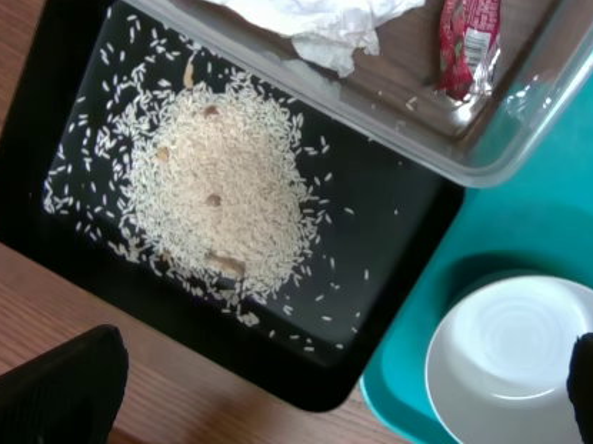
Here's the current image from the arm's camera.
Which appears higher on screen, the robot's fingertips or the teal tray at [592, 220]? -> The teal tray at [592, 220]
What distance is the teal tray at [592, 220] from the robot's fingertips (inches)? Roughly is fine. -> 10 inches
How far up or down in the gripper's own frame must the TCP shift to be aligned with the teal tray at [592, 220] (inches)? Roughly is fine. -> Down by 3 inches
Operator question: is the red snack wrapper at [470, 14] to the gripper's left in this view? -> No
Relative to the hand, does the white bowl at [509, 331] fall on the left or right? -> Right
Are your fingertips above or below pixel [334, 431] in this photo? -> Above
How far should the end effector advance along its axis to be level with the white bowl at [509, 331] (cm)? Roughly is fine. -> 16 centimetres
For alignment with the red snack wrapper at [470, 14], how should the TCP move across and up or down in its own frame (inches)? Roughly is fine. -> Right by 2 inches, then up by 2 inches
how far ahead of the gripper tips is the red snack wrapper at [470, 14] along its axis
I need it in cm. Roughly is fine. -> 18 centimetres
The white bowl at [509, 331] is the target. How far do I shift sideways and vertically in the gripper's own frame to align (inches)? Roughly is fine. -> Right by 4 inches, then down by 6 inches
